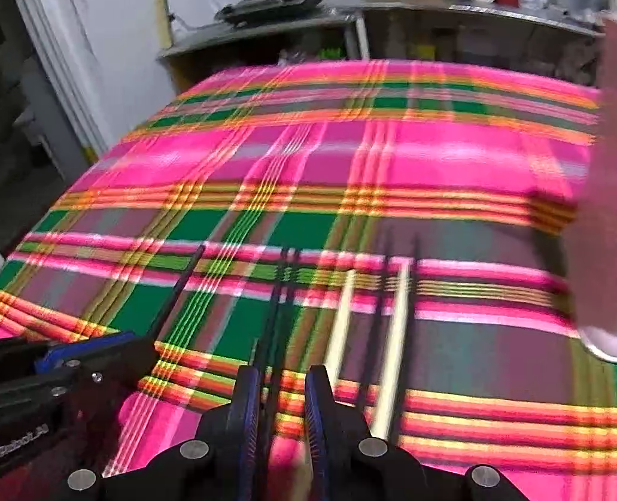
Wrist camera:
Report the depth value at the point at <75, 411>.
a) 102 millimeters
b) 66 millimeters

a

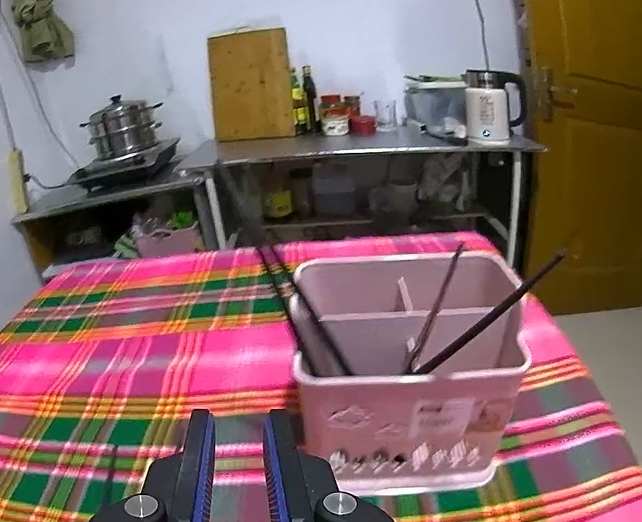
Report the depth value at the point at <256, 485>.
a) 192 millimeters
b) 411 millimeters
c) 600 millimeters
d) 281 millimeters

d

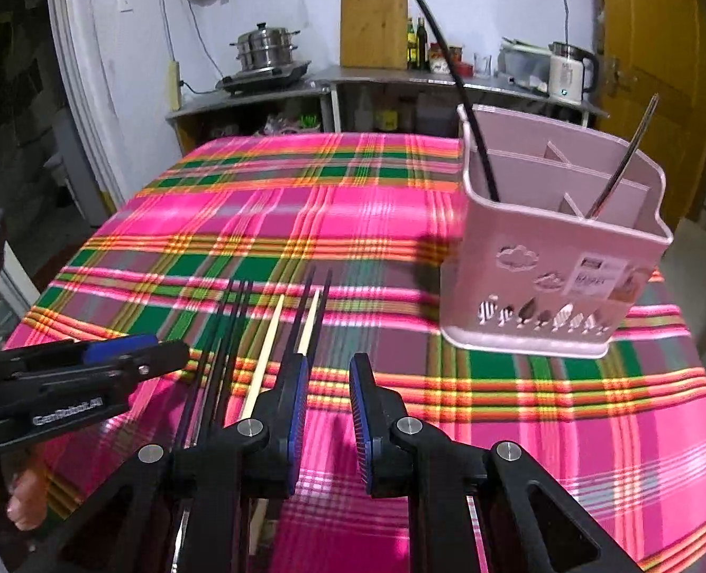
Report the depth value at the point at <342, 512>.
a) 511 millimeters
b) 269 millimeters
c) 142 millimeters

c

